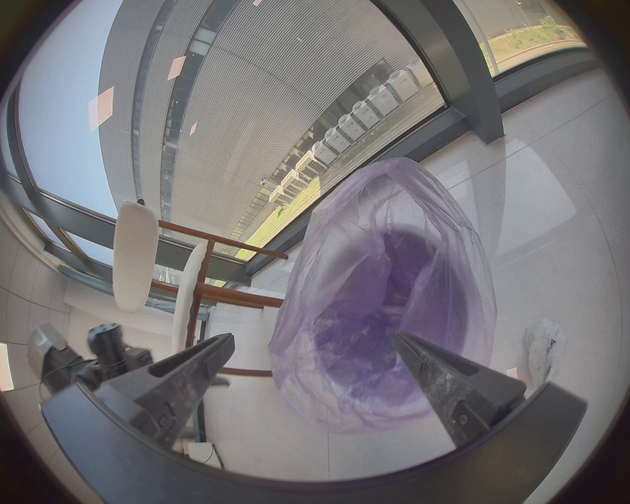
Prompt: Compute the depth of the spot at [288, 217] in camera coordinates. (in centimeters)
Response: 82.6 centimeters.

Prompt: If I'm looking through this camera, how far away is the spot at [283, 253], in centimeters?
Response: 86.7 centimeters.

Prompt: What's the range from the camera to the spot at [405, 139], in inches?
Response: 16.6 inches.

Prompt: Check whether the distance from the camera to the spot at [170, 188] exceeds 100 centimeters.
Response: No.

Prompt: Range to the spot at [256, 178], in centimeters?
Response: 62.6 centimeters.

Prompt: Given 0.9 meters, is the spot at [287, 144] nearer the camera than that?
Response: Yes.

